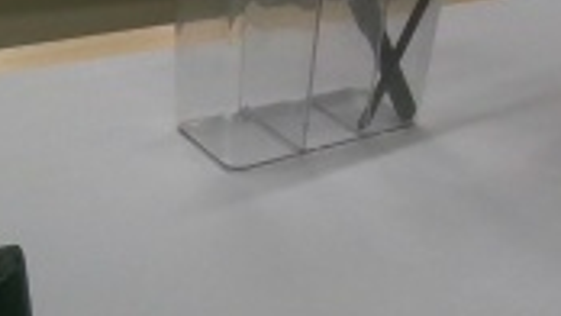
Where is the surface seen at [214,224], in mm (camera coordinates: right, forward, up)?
(-28, 298, -29)

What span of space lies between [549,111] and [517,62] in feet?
0.265

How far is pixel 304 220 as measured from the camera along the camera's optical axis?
0.305 meters

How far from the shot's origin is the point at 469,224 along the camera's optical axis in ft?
1.028

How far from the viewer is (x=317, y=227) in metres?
0.300

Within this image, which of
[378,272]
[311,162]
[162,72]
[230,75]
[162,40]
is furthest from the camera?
[162,40]

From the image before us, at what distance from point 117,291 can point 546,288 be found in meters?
0.167

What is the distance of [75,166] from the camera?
0.331 metres

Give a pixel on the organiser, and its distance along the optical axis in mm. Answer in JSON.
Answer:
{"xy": [295, 46], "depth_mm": 323}

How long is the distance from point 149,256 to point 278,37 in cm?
11.3

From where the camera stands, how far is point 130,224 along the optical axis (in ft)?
0.961

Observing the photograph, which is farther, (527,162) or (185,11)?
(527,162)

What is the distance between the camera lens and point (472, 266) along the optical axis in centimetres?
28.3

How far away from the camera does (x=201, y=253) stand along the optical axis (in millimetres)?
278

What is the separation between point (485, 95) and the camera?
1.475 ft

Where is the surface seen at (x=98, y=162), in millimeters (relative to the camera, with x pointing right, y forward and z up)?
(-86, 336, -3)

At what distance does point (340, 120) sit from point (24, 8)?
1.310 metres

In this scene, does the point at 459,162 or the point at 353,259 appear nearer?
the point at 353,259
